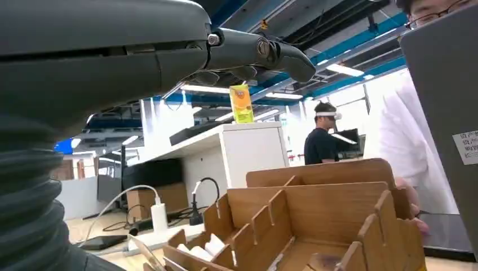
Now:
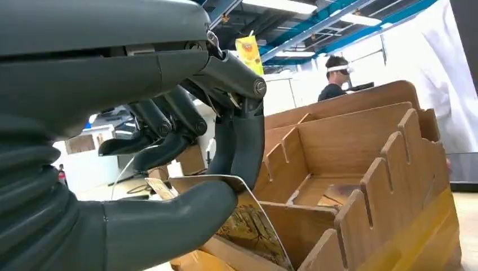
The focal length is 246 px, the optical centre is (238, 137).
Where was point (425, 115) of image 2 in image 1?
[400, 192]
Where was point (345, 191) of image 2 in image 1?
[328, 263]
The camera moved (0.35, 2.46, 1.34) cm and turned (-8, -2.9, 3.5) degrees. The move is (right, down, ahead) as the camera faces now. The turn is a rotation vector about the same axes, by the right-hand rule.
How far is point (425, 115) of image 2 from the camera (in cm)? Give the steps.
Match in image 1: (400, 192)
Lens distortion: small
Without the rotation = (400, 192) rotated by (8, 2.9, -3.5) degrees = (417, 148)
Parallax in y = 148 - 115 = 33 px
Pixels from centre = 148 - 137 = 11 px
Depth = (focal length × move down - pixels from centre × move ahead) / parallax = (246 × 2.46 - 11 × 1.34) / 33 = (605.16 - 14.74) / 33 = 590.42 / 33 = 17.9 cm
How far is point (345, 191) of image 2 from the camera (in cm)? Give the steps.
Match in image 1: (328, 263)
Lens distortion: small
Without the rotation = (328, 263) rotated by (8, 2.9, -3.5) degrees = (343, 219)
Parallax in y = 219 - 191 = 28 px
Pixels from centre = 219 - 137 = 82 px
Depth = (focal length × move down - pixels from centre × move ahead) / parallax = (246 × 2.46 - 82 × 1.34) / 28 = (605.16 - 109.88) / 28 = 495.28 / 28 = 17.7 cm
